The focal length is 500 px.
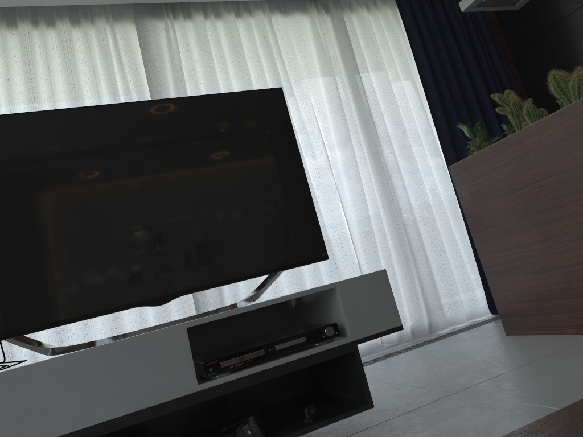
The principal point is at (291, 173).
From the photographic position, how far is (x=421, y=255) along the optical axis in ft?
11.5

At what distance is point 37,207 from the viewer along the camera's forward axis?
1.58m

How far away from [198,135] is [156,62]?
1678mm

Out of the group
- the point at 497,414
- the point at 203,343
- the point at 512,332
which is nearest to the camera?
the point at 497,414

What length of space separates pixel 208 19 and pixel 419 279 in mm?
2354

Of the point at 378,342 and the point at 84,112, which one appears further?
the point at 378,342

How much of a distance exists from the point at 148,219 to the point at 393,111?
2.53 metres

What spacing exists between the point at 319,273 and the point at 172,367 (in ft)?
6.24

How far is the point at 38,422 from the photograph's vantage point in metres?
1.25

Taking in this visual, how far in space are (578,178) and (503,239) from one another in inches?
22.5

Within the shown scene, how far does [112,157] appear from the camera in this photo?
1.71 meters

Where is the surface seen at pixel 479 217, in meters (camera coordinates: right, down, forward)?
(1.03, 0.24, 2.74)

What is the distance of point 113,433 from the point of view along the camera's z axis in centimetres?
169

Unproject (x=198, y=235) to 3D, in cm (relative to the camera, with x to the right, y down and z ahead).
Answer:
(-32, 21, 172)

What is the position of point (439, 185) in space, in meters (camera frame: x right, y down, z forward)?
(1.12, 0.09, 3.78)

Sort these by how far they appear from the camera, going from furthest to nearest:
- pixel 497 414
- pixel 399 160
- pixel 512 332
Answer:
pixel 399 160, pixel 512 332, pixel 497 414

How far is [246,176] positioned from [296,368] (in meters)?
0.69

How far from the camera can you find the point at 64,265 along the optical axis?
1.56 metres

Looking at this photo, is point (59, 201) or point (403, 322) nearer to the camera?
point (59, 201)

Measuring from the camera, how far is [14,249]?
1.53 metres

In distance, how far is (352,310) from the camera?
160cm

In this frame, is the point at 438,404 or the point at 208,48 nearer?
the point at 438,404

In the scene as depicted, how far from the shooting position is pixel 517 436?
436mm
